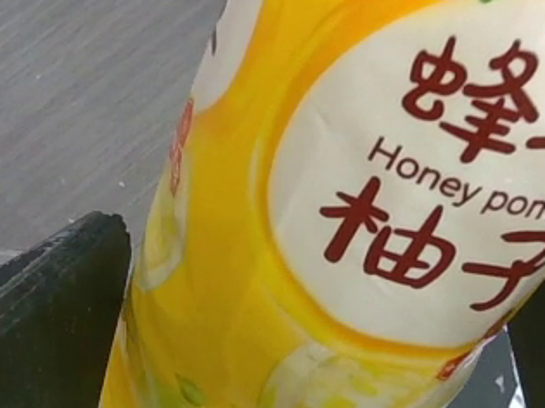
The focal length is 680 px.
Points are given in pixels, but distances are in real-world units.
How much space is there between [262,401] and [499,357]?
391 mm

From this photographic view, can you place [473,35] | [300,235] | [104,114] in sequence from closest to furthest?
[473,35] → [300,235] → [104,114]

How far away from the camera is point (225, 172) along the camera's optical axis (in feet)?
0.288

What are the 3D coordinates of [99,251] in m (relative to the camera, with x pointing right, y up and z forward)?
(-0.033, -0.009, 0.134)

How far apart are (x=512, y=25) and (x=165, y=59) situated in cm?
37.1

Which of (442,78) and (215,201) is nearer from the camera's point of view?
(442,78)

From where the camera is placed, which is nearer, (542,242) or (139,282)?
(542,242)

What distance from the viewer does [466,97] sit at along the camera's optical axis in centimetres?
6.7

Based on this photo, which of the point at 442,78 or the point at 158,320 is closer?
the point at 442,78

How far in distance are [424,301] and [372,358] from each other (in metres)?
0.012

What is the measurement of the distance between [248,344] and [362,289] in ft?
0.071

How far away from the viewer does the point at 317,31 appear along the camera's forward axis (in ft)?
0.234

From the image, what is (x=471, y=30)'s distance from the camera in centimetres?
6.3

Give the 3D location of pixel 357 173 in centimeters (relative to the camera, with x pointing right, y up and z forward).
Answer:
(1.0, 0.3, 7.6)

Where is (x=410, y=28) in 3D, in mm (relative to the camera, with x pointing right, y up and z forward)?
(14, 17, 65)

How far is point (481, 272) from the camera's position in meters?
0.081

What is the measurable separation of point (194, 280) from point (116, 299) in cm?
5.1

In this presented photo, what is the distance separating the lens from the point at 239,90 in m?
0.083

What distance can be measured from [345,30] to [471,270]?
3.3cm

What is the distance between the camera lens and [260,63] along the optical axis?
0.259 ft

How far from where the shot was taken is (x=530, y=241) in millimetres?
78

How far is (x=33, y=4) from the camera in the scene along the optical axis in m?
0.399

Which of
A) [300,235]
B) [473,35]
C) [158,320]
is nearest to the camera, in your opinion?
[473,35]
